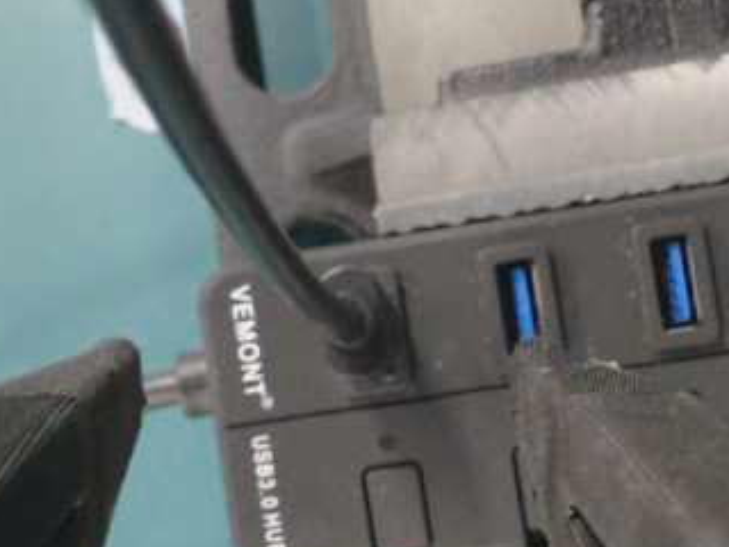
> Camera-to-point 356,117 range? (Unit: cm) Digits only.
24.4
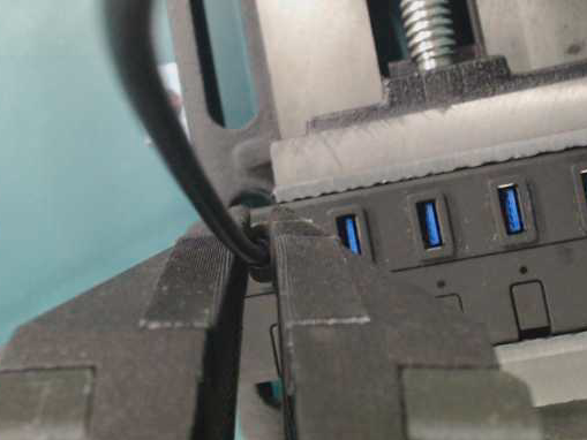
> Camera-to-point 542,66 range? (Unit: cm) Digits only.
21.9
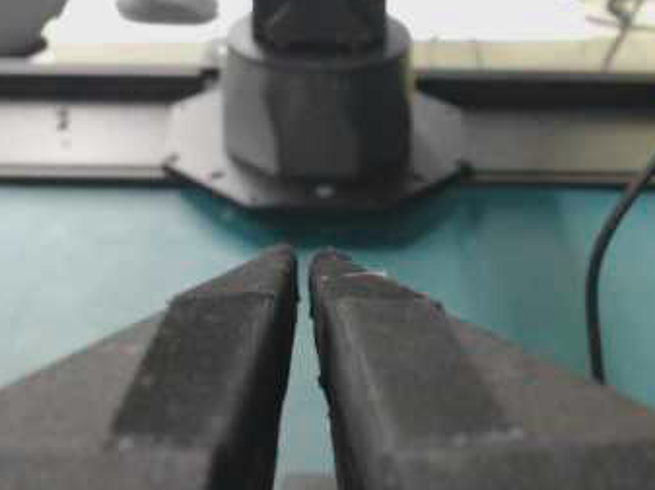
> Camera-to-point 587,135 range? (Unit: cm) Digits only.
88.6
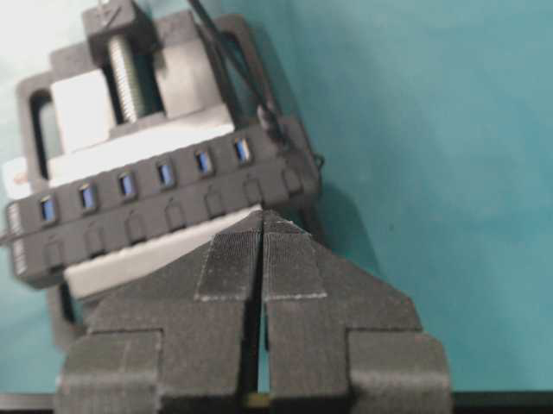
> Camera-to-point 357,99 range? (Unit: cm) Digits only.
36.1
